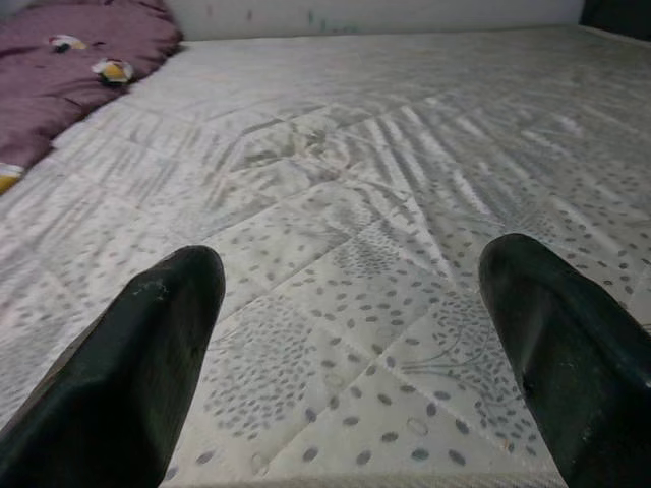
I'd like the distance from the camera to the spot at pixel <90, 69>.
=> 80.3 cm
I want the one farther from the camera, the spot at pixel <242, 460> or the spot at pixel <335, 164>.
=> the spot at pixel <335, 164>
Estimate depth: the spot at pixel <67, 164>.
=> 53.0 cm
Given the spot at pixel <365, 164> and the spot at pixel <595, 445>, return the one farther from the camera.
=> the spot at pixel <365, 164>
